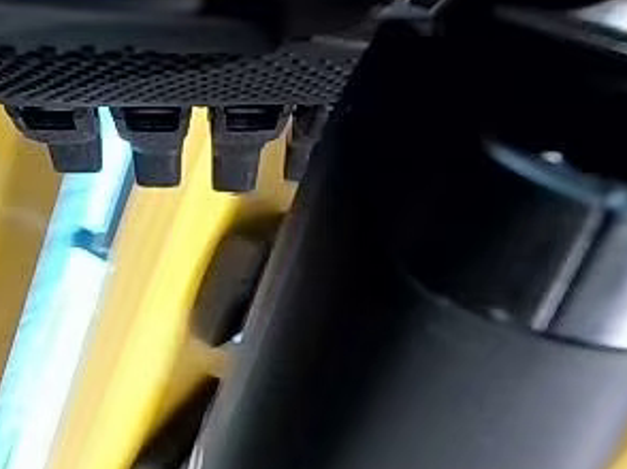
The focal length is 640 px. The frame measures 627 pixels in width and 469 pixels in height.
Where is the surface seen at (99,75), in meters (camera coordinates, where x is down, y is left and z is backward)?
(-0.021, 0.029, -0.083)

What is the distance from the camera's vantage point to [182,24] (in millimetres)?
61

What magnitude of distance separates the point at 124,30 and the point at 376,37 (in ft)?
0.08

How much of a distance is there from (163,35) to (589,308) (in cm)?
4.7

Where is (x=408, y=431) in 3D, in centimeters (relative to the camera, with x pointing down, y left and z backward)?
(2.0, -0.9, -7.0)

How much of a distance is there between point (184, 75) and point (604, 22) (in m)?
0.05

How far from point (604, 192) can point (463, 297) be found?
1.4 centimetres

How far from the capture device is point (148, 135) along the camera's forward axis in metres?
0.14

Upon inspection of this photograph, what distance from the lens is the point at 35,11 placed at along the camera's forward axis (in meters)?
0.06

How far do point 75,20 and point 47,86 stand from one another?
0.03 metres

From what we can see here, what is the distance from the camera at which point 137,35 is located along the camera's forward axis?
0.06 meters

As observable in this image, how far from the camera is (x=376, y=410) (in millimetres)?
70

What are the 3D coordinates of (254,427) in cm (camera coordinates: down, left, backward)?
(2.4, 0.7, -8.0)

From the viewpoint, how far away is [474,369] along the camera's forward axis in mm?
66

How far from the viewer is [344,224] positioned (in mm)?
67

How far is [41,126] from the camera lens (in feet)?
0.40

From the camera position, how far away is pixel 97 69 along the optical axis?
0.08m
